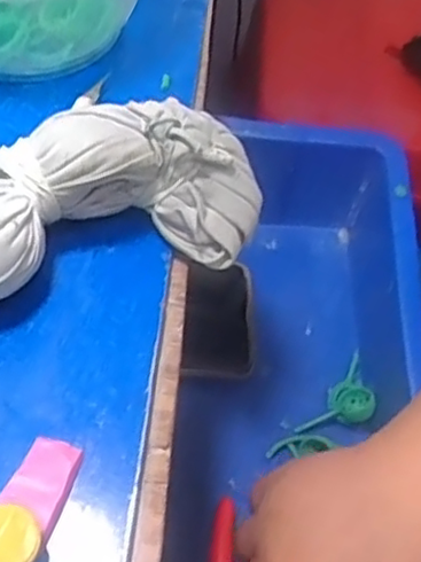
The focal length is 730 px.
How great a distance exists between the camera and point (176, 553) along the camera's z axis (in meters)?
0.341

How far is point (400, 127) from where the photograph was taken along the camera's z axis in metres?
0.745

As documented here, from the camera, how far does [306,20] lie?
873 millimetres

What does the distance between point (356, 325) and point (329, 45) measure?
549 millimetres

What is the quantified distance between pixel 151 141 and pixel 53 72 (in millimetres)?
94

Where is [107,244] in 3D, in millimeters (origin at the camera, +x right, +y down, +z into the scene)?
(-39, -13, 276)

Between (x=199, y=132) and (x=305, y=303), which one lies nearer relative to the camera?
(x=199, y=132)

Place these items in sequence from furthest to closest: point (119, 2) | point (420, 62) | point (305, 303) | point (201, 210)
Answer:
point (420, 62), point (305, 303), point (119, 2), point (201, 210)

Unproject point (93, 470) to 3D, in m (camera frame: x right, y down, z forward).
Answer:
(-0.037, 0.061, 0.226)

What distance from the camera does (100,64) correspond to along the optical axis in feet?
1.110

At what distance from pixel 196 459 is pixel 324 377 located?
92 mm

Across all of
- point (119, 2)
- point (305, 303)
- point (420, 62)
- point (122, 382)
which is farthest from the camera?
point (420, 62)

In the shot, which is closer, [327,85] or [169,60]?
[169,60]

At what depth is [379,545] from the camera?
26.2cm

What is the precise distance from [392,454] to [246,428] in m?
0.117

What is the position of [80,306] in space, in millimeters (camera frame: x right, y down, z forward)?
(-47, 10, 261)

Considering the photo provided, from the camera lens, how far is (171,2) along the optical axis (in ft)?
1.202

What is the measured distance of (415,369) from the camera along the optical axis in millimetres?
357

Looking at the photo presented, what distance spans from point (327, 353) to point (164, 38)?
7.67 inches

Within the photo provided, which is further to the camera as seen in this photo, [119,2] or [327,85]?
[327,85]

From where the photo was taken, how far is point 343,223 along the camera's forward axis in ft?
1.516

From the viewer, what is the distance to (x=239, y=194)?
278 mm

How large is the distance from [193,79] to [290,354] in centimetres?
16.8
